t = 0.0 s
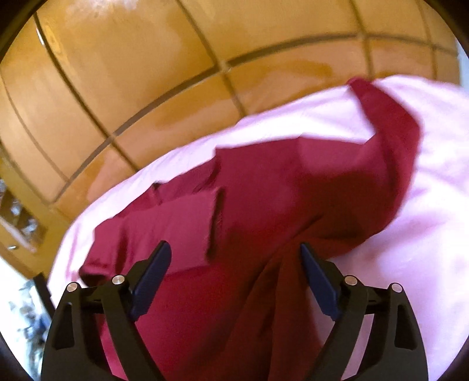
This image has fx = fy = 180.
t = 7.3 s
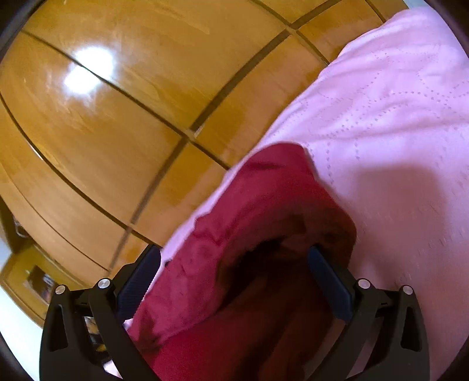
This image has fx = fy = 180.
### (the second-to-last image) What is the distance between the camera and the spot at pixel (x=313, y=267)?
8.9 centimetres.

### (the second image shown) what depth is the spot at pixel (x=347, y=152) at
14.4 centimetres.

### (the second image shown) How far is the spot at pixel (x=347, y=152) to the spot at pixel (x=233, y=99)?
31.7 centimetres.

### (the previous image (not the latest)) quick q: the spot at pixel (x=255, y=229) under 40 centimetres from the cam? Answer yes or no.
Yes.

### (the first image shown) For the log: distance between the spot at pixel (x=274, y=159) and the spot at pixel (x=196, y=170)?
12.5 centimetres.

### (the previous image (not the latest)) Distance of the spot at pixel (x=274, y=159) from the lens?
22.7 centimetres.

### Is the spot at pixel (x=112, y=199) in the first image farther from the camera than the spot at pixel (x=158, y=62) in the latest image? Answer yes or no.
Yes.

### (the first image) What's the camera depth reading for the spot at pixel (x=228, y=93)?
37.8 centimetres.

